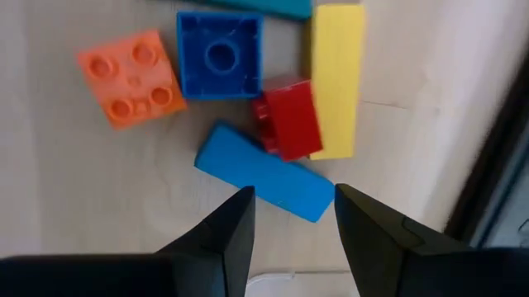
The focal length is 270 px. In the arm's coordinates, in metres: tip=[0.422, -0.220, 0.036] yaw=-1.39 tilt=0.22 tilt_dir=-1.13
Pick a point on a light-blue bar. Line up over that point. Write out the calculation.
Light-blue bar: pixel (264, 172)
Spot straight below the gripper: (277, 173)
Error right in the image ~ -0.006 m
Error up in the image ~ 0.001 m
Image right, in the arm's axes = (cos(yaw), sin(yaw)) = (cos(-1.39), sin(-1.39)) = (0.180, -0.984)
Image up, in the arm's axes = (-sin(yaw), cos(yaw)) = (0.984, 0.180)
Move = error right * image right + error up * image up = -0.006 * (0.180, -0.984) + 0.001 * (0.984, 0.180) = (0.000, 0.006) m
Goal = tip + move = (0.422, -0.220) + (0.000, 0.006) = (0.422, -0.214) m
Distance to move = sqrt(0.000**2 + 0.006**2) = 0.006 m
Lined up already (within 0.02 m)? 0.006 < 0.02, so yes
